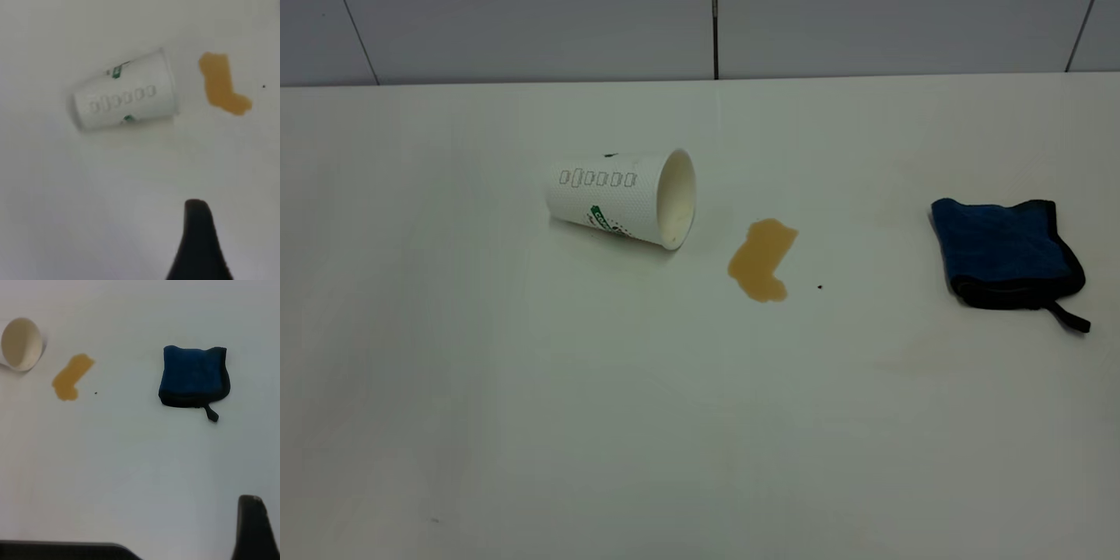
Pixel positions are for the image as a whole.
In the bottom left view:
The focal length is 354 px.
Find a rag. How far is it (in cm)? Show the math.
Location: (193, 376)
Edges: (161, 377), (230, 385)
Size in the image = sqrt((230 - 161)**2 + (385 - 377)**2) = 69 px
Real size ~ 11.4 cm
Distance from the camera = focal length * real size / size in the image = 354 * 11.4 / 69 = 58.5 cm
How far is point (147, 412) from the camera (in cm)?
56.9
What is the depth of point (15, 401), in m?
0.592
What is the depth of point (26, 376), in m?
0.621
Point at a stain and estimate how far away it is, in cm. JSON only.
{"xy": [72, 377], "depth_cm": 61.6}
